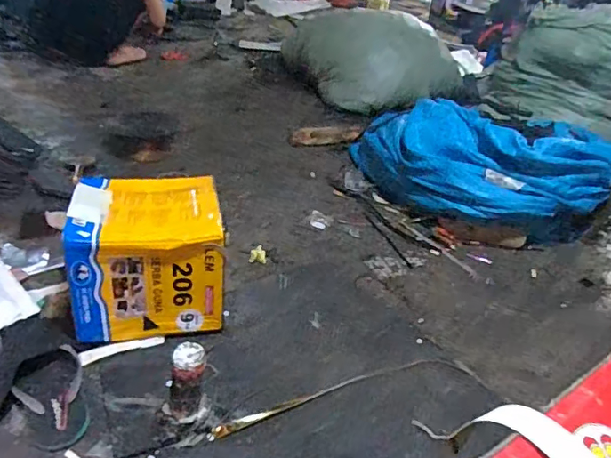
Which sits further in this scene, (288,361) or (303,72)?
(303,72)

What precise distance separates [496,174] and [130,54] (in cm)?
196.3

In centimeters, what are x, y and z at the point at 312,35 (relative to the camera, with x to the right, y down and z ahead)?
(3.0, -81.9, 210.6)

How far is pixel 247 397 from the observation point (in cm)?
87.1

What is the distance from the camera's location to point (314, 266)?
1209 mm

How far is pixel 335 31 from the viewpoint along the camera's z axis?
80.79 inches

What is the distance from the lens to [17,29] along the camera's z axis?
7.411 ft

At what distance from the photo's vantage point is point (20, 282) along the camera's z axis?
3.374 ft

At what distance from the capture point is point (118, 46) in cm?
245.9

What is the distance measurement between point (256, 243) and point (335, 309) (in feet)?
0.902

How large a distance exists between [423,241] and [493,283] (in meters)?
0.200

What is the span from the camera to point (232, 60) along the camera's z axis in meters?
2.474

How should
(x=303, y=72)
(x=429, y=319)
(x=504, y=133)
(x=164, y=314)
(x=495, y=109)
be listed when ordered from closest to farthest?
(x=164, y=314)
(x=429, y=319)
(x=504, y=133)
(x=495, y=109)
(x=303, y=72)

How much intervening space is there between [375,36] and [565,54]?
2.546ft

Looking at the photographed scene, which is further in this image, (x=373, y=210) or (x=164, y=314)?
(x=373, y=210)

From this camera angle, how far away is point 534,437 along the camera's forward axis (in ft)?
1.141

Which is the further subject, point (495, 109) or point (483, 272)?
point (495, 109)

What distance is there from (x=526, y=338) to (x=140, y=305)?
2.628 ft

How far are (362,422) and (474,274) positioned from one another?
545 millimetres

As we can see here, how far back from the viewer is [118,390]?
2.765 ft

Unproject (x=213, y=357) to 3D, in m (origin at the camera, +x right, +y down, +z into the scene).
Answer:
(-0.167, 0.234, 0.914)

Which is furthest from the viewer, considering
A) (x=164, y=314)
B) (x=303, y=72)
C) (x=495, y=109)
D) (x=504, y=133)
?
(x=303, y=72)

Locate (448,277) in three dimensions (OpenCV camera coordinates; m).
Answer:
(0.344, 0.117, 1.197)
